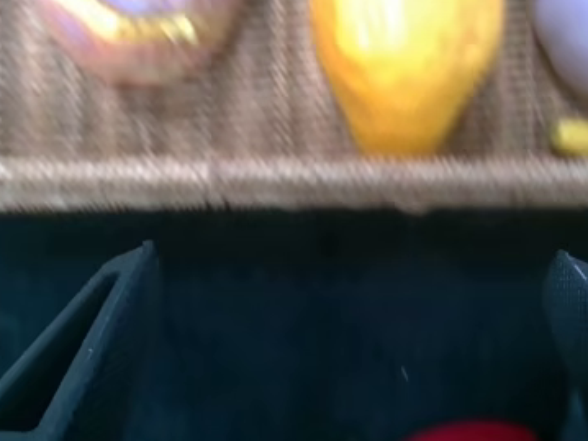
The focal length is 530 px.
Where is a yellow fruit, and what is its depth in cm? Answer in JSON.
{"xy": [408, 43], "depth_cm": 16.6}
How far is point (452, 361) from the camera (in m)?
0.243
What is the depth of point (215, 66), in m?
0.224
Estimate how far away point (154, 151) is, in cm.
22.4
